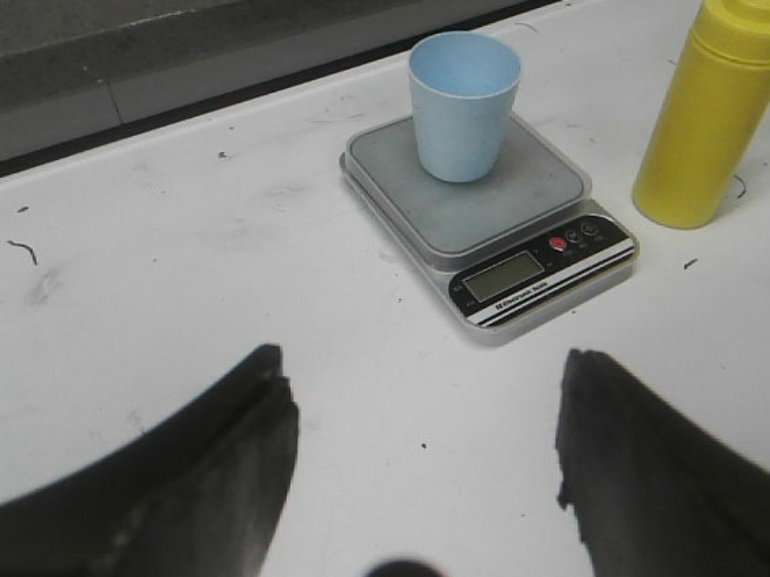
| tool-frame planar end effector move to the bottle at x=750, y=23 | 19 centimetres right; 5 centimetres up |
| fingertip plane to the cup at x=463, y=71 | 38 centimetres |
| L/R of the cup at x=463, y=71 w.r.t. gripper | right |
| gripper advance to level with the scale at x=514, y=245 | 33 centimetres |
| depth at the bottle at x=750, y=23 | 40 centimetres |
| the scale at x=514, y=245 horizontal side vs hand | right |
| EE-frame vertical error the cup at x=463, y=71 | 2 centimetres up |
